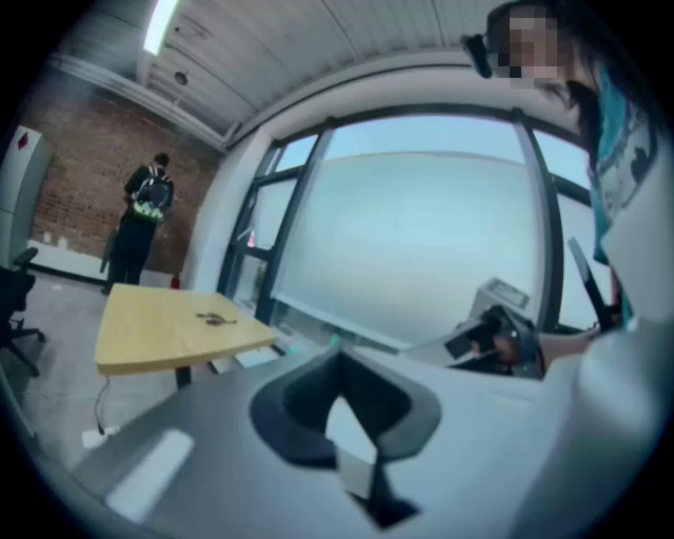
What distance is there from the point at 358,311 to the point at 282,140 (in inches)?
93.83

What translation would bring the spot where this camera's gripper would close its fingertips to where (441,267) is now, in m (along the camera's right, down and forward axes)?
(0.540, -0.054, 0.641)

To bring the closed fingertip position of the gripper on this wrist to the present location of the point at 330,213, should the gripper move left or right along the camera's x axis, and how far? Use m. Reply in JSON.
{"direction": "left", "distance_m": 0.066}

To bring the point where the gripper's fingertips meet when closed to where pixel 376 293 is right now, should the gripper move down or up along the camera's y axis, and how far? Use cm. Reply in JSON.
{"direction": "down", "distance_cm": 9.2}

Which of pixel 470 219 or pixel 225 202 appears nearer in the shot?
pixel 470 219

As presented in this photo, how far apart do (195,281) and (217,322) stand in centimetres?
147.7

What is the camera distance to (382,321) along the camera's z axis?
85.4 centimetres

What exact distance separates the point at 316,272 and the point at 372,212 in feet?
1.857

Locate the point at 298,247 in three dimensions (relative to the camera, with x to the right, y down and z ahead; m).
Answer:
(-0.319, -0.165, 1.263)

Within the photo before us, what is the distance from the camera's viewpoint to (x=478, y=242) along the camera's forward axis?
26.35 inches

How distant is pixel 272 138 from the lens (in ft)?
5.810

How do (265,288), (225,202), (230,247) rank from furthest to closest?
1. (230,247)
2. (225,202)
3. (265,288)

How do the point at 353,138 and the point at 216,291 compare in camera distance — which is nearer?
the point at 353,138

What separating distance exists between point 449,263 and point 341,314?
687mm

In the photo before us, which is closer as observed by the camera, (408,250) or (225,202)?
(408,250)

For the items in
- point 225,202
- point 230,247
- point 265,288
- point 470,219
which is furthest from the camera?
point 230,247

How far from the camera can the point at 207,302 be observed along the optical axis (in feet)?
2.276

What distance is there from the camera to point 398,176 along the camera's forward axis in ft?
3.119

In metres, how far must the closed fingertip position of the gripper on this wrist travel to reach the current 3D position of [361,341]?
0.905

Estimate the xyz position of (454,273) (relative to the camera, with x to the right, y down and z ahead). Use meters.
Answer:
(0.603, 0.026, 0.714)

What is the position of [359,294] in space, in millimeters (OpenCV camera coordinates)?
(132, 159, 948)

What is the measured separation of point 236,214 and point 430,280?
6.892ft

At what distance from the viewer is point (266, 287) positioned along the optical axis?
3.929 ft

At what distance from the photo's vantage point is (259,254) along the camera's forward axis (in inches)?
55.19

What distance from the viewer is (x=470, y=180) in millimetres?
717

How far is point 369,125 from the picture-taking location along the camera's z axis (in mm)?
1184

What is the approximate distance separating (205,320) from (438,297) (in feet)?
3.562
